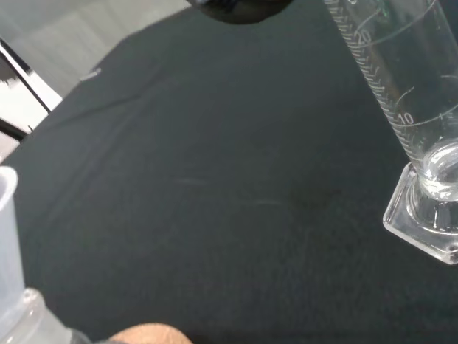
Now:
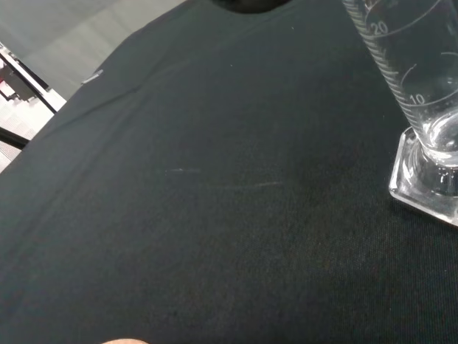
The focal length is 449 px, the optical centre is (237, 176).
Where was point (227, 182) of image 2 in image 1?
[230, 197]
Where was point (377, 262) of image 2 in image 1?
[357, 275]
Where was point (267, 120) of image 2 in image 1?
[266, 145]
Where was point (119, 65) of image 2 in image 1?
[118, 68]
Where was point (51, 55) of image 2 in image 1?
[37, 43]
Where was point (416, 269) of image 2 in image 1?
[386, 283]
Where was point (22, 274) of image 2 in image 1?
[33, 264]
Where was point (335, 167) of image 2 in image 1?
[326, 194]
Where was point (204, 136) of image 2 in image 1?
[208, 152]
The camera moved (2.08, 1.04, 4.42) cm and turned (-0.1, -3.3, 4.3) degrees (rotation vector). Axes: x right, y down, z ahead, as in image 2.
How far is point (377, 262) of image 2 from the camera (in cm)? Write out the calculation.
Match in image 1: (357, 275)
Lens distortion: small
Corrected for the turn = (357, 275) rotated by (0.1, 3.3, -4.3) degrees = (392, 266)
Shift in x = 392 − 377 = 15 px
Pixels from centre = 392 − 237 = 155 px
Depth = (focal length × move right − pixels from centre × move ahead) / shift = (449 × 2.08 − 155 × 4.42) / 15 = (933.92 − 685.1) / 15 = 248.82 / 15 = 16.6 cm
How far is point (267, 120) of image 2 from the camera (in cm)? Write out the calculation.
Match in image 1: (266, 145)
Lens distortion: small
Corrected for the turn = (266, 145) rotated by (0.1, 3.3, -4.3) degrees = (290, 141)
Shift in x = 290 − 267 = 23 px
Pixels from centre = 290 − 237 = 53 px
Depth = (focal length × move right − pixels from centre × move ahead) / shift = (449 × 2.08 − 53 × 4.42) / 23 = (933.92 − 234.26) / 23 = 699.66 / 23 = 30.4 cm
